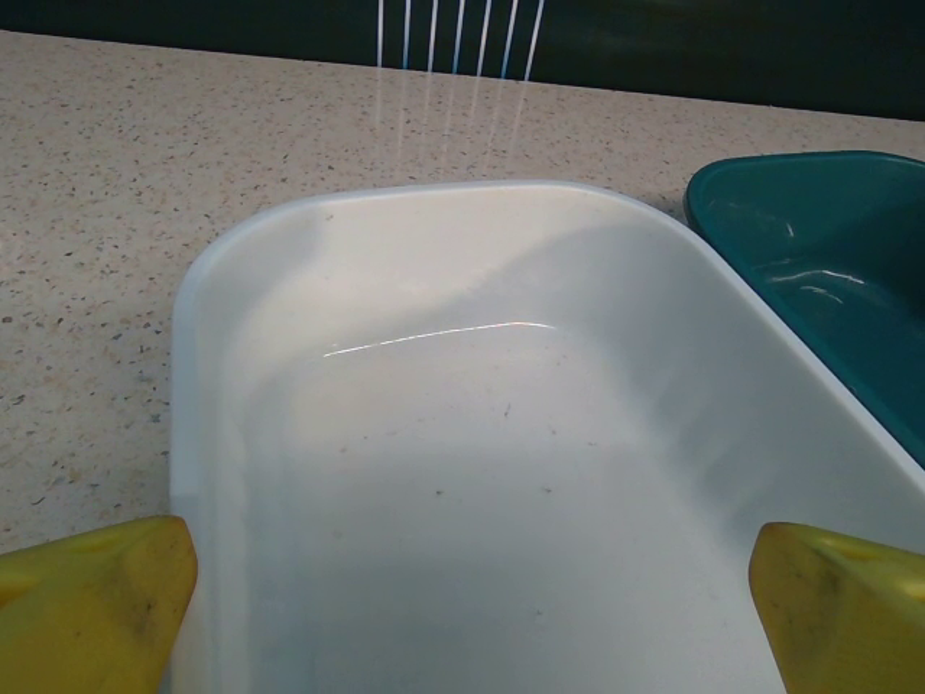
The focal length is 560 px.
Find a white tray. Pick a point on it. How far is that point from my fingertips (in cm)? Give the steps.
Where the fingertips would meet: pixel (470, 553), depth ≈ 9.3 cm
White tray: pixel (493, 422), depth ≈ 20.2 cm
Ahead = object depth - fingertip depth = 20.2 - 9.3 = 10.9 cm
Right of the fingertips ≈ 1.0 cm
Down from the fingertips ≈ -0.7 cm
Distance = √(ahead² + right² + down²) = √(10.9² + 1.0² + (-0.7)²) = 11.0 cm
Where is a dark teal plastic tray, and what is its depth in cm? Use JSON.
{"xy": [820, 230], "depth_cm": 27.1}
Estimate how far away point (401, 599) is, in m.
0.16
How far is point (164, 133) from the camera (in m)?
0.31
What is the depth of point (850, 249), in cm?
27.8
